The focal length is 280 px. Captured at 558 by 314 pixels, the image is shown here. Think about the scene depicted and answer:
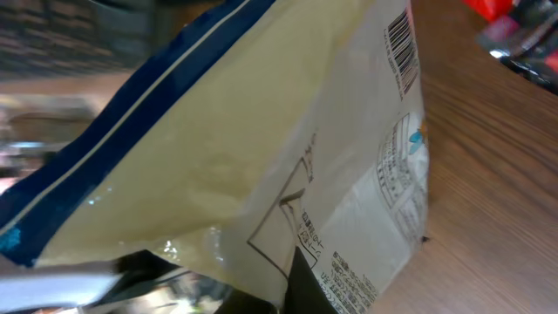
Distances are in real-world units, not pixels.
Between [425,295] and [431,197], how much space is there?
0.09 m

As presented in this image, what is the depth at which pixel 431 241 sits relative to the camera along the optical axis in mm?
239

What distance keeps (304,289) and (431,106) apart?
206 mm

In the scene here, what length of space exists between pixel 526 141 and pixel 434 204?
0.08 metres

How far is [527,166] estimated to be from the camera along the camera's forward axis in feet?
0.62

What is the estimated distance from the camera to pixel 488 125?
0.20 meters

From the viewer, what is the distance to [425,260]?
244mm

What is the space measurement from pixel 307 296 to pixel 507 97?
0.683 feet

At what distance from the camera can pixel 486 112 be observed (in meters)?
0.20

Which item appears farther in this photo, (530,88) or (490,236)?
(490,236)

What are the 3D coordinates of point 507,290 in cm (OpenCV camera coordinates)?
(17.2, 10.0, 20.9)

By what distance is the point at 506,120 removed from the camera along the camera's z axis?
19.1cm

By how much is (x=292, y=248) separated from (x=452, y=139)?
18.8cm

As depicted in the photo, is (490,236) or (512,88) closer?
(512,88)

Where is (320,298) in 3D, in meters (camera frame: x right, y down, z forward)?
(0.009, 0.031, 0.060)

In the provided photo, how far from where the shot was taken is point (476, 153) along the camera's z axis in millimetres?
206

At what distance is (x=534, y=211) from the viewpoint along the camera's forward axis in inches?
7.51

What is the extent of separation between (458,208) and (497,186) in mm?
32

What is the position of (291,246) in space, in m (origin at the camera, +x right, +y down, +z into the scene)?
(0.005, 0.027, 0.085)

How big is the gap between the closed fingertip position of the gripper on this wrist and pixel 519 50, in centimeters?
19.1

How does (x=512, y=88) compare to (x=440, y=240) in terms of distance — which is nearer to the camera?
(x=512, y=88)

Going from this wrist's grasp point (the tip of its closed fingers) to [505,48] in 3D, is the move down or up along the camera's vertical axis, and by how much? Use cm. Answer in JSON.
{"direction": "up", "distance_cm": 10.2}

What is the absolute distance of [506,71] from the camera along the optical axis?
18.7cm

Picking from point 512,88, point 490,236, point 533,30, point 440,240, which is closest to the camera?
point 533,30

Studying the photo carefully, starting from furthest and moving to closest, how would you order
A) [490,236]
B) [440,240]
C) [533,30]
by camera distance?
[440,240] > [490,236] > [533,30]

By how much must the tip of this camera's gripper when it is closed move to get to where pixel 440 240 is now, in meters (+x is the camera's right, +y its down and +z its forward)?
(0.137, 0.035, 0.139)
